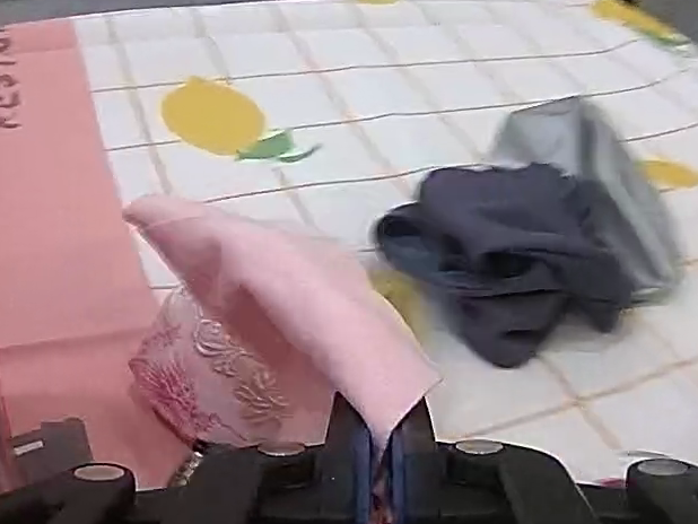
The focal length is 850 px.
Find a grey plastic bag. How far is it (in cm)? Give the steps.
Location: (563, 132)
Edges: (518, 110), (682, 265)
Size in the image = √((682 - 518)² + (265 - 110)²) = 226 px
True size ≈ 9.5 cm
Depth = focal length × true size / size in the image = 850 × 9.5 / 226 = 35.7 cm
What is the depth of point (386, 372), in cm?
13.1
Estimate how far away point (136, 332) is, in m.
0.269
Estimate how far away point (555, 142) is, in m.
0.339
